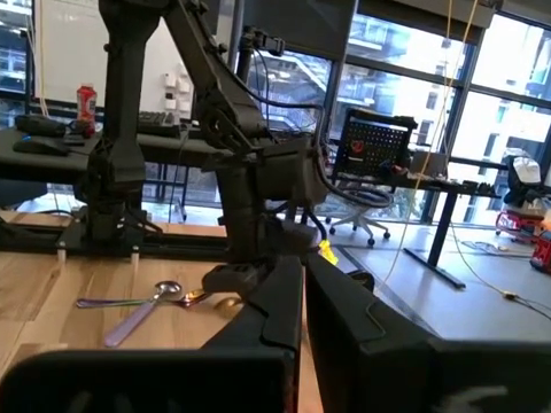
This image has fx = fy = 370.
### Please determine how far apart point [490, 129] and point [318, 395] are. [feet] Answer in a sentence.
It's about 15.6 ft.

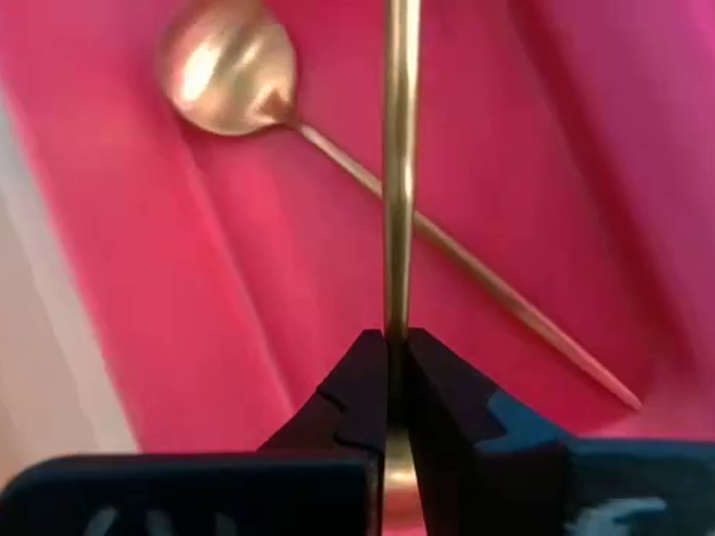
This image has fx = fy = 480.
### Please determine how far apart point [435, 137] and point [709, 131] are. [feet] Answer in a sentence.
It's about 0.2 ft.

